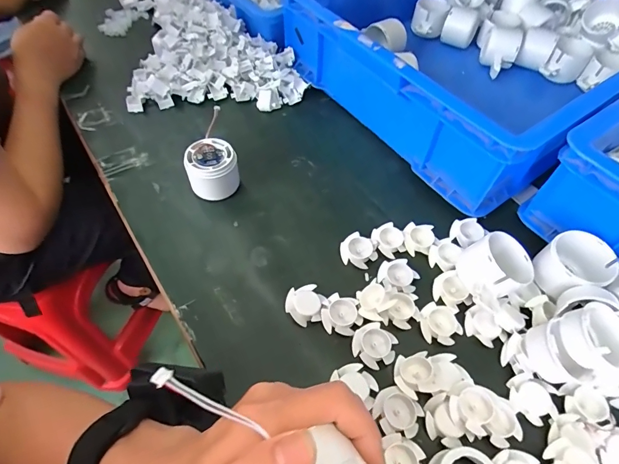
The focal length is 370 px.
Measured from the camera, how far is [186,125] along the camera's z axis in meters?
0.530

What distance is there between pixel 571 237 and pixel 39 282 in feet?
2.572

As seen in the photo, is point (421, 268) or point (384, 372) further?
point (421, 268)

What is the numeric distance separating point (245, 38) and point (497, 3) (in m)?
0.462

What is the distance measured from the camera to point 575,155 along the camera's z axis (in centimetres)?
35.7

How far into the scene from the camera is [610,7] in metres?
0.586

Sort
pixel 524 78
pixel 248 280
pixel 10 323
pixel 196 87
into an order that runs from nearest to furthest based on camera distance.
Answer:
pixel 248 280
pixel 196 87
pixel 524 78
pixel 10 323

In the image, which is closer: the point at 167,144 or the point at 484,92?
the point at 167,144

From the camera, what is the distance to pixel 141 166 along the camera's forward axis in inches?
18.78

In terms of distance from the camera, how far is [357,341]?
0.356 m

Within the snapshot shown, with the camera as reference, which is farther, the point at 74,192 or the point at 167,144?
the point at 74,192

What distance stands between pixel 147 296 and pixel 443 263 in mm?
755

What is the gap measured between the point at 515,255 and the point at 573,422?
0.152m

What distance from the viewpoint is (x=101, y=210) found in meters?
0.596

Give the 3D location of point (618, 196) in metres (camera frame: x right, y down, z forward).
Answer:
(0.284, -0.032, 0.344)

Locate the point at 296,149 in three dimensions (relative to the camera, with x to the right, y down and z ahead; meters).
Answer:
(-0.019, -0.114, 0.517)

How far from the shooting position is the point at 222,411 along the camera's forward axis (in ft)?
0.490

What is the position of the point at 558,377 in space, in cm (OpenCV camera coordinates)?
(21.6, 12.6, 32.5)

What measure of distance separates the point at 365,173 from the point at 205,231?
224mm

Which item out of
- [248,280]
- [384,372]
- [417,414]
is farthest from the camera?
[248,280]

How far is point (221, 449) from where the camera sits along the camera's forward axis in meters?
0.164

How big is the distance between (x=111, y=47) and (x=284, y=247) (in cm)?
49.9

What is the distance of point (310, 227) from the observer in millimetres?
445
